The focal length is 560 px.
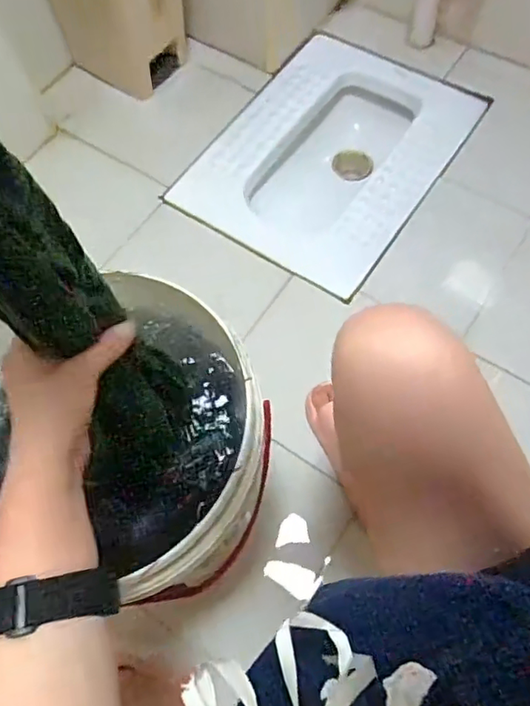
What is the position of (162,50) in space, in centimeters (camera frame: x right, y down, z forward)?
(-20.3, -59.9, 110.7)

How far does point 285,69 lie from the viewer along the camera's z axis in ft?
3.878

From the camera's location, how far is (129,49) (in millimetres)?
1059

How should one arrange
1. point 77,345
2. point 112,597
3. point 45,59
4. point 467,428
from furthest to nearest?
point 45,59 → point 467,428 → point 77,345 → point 112,597

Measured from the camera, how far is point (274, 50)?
1.237 meters

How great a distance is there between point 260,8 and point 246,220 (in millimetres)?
489

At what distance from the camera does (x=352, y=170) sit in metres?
1.232

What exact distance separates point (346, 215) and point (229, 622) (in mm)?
726

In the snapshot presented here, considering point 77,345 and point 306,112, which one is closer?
point 77,345

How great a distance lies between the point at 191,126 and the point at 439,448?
1107 millimetres

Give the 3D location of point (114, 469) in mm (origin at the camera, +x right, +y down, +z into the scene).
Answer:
(-141, 109, 521)

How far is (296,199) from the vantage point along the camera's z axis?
3.684ft

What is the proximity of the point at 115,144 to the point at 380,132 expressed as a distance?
0.581 meters

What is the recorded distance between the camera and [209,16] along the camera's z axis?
3.927ft

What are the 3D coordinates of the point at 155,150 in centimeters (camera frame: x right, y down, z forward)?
(-25.4, -46.9, 129.2)

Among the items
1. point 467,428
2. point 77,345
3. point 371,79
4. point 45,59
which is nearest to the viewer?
point 77,345

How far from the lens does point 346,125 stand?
4.016 ft

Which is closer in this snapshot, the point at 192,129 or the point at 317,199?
the point at 317,199

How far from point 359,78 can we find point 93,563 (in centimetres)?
112.5

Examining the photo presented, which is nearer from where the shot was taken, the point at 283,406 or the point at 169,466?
the point at 169,466

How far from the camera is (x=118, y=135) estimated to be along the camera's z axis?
1234 mm

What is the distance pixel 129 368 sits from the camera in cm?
56.3

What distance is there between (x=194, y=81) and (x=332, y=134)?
0.335 metres
